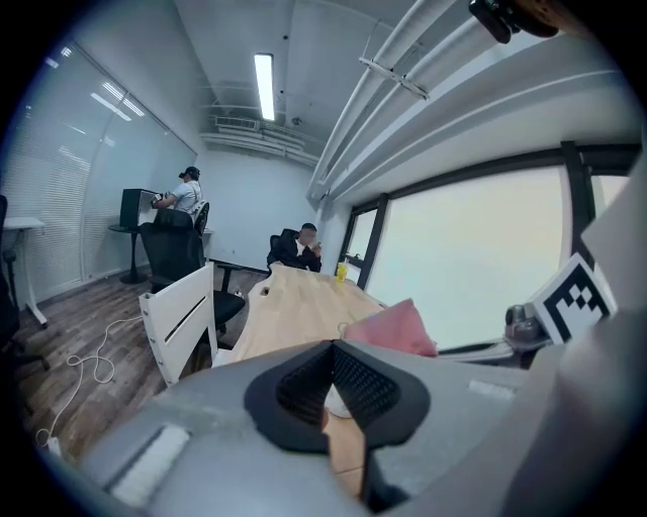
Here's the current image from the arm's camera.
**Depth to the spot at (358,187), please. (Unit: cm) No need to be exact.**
Approximately 177 cm

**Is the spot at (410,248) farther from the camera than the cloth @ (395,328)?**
Yes

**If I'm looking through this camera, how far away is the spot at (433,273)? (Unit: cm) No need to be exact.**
Approximately 99 cm

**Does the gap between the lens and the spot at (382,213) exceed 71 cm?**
Yes

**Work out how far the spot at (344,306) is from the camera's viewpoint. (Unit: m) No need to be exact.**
Approximately 0.75 m

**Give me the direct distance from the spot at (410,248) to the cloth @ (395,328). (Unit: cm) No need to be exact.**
Approximately 128 cm

